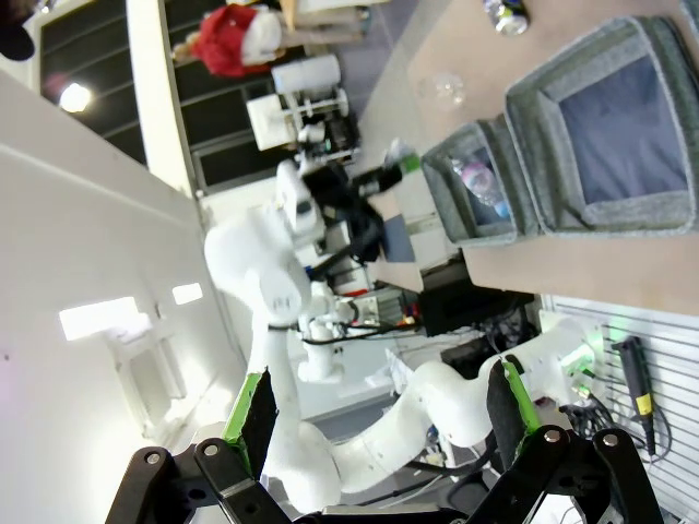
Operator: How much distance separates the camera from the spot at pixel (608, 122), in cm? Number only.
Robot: 40.9
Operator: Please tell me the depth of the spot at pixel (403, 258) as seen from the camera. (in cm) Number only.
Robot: 202.3
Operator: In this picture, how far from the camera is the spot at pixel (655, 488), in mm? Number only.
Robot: 571
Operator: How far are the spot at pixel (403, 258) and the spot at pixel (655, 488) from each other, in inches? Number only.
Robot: 62.6
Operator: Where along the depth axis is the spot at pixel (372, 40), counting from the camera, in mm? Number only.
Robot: 3367
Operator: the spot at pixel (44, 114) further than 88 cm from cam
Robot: Yes
